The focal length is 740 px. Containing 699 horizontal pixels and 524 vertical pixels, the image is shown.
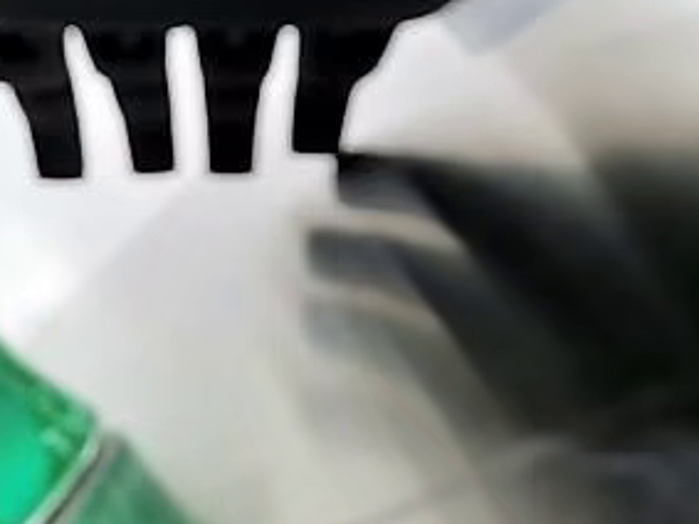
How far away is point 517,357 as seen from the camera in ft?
0.419

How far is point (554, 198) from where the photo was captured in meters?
0.133

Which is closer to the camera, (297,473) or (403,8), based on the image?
(403,8)

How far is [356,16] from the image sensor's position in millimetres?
70

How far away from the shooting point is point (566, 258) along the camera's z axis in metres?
0.129

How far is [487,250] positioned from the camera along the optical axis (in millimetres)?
136

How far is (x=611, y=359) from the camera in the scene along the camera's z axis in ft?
0.398

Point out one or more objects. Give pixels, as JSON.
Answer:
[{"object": "can", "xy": [3, 500]}]

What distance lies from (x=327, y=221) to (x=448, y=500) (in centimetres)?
5.6

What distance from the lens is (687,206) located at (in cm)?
12.4

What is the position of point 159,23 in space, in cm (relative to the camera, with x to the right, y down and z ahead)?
(-1.7, -2.2, 6.6)

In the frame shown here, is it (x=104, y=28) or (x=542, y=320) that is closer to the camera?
(x=104, y=28)

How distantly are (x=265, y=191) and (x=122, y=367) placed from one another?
0.050m

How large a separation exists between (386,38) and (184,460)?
8.8 centimetres

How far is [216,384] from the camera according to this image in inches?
5.84

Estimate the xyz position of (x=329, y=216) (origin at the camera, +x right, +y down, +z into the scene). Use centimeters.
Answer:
(-0.4, -0.9, 15.2)

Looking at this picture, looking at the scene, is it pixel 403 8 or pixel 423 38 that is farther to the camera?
pixel 423 38

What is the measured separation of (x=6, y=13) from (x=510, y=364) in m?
0.095
